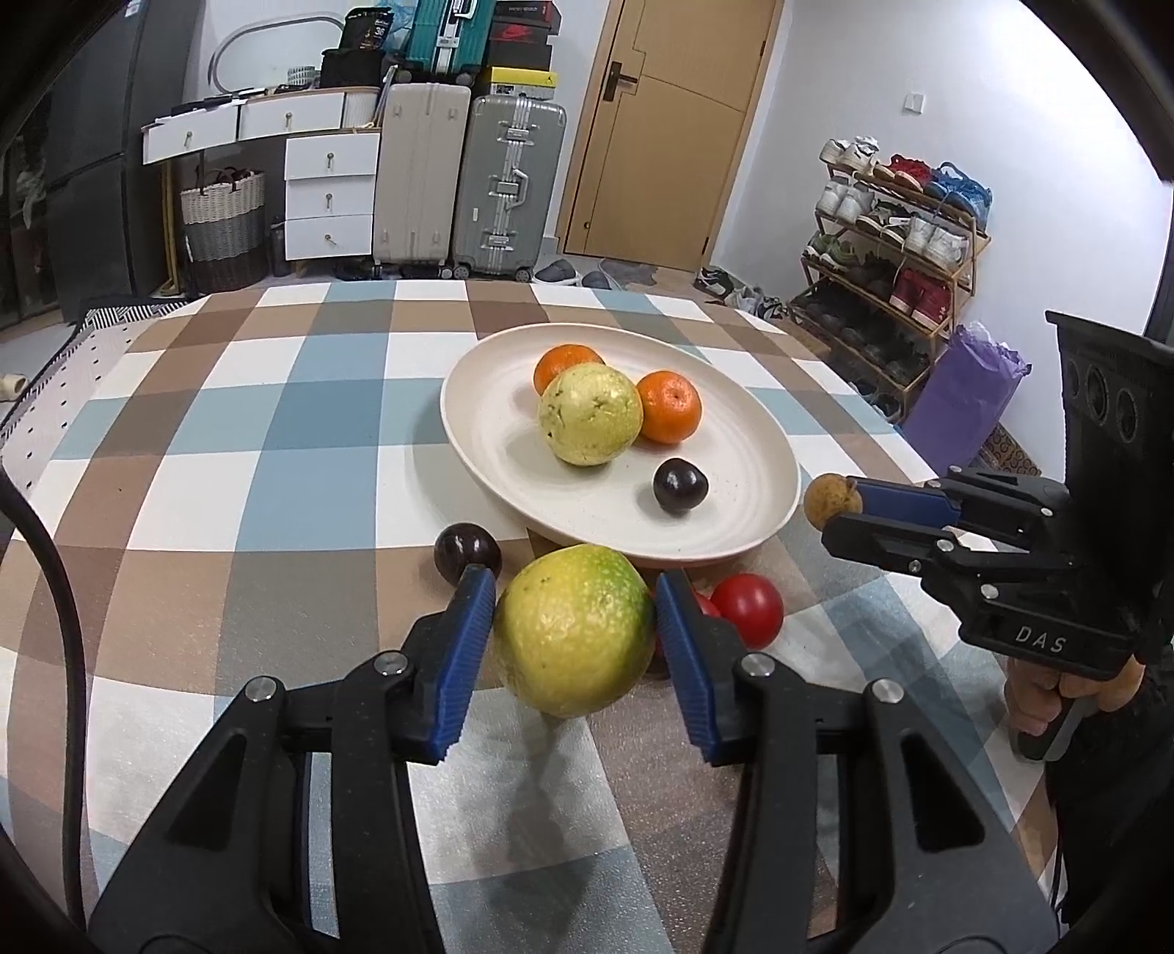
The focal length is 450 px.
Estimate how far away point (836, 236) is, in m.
1.54
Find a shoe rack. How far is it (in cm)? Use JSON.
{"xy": [899, 389], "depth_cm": 135.9}
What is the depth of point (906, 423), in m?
1.35
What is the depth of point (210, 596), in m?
0.14
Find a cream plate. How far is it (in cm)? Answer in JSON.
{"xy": [739, 445], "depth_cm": 28.9}
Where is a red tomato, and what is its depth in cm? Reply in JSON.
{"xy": [748, 601], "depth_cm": 17.9}
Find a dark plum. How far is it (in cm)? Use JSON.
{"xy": [462, 544], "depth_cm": 17.9}
